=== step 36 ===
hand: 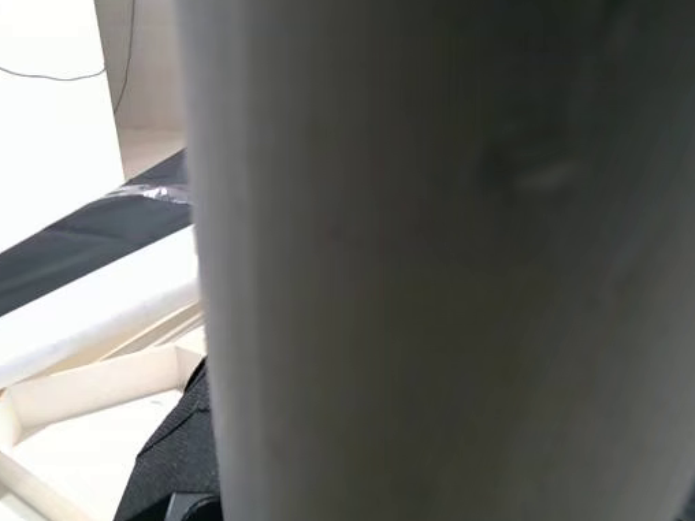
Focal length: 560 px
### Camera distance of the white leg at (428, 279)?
Along the camera's viewing axis, the white leg at (428, 279) is 5 cm out.

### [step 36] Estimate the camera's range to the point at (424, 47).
The camera sees the point at (424, 47) at a depth of 4 cm.

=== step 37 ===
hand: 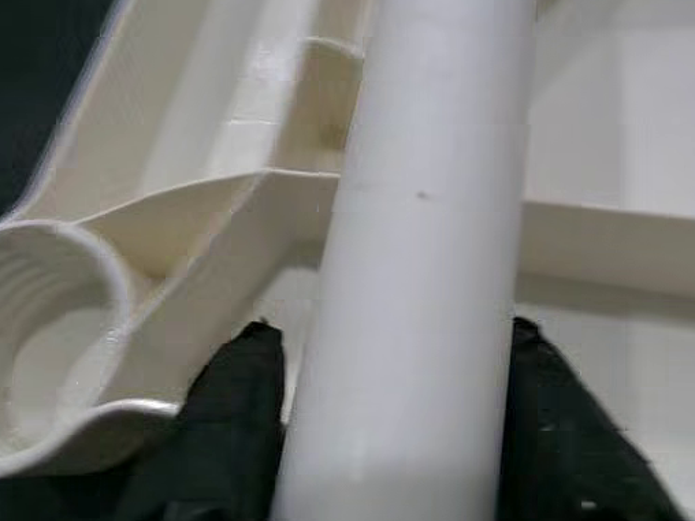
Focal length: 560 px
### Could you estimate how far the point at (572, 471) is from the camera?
In this image, the depth of the point at (572, 471) is roughly 6 cm.

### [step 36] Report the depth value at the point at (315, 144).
The point at (315, 144) lies at roughly 5 cm from the camera.

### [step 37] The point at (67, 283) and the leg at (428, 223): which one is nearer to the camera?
Out of the point at (67, 283) and the leg at (428, 223), closest to the camera is the leg at (428, 223).

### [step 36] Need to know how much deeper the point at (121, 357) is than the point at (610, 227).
Taking the point at (610, 227) as the reference, the point at (121, 357) is farther away by 27 cm.

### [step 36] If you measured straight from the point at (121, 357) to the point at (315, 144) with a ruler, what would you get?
The real-world distance between the point at (121, 357) and the point at (315, 144) is approximately 30 cm.

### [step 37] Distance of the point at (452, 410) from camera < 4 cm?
Nope

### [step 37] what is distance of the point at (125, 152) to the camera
Looking through the camera, the point at (125, 152) is about 16 cm away.

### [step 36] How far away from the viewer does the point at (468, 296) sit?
The range from the camera to the point at (468, 296) is 5 cm.

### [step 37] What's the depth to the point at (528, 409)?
The camera sees the point at (528, 409) at a depth of 7 cm.

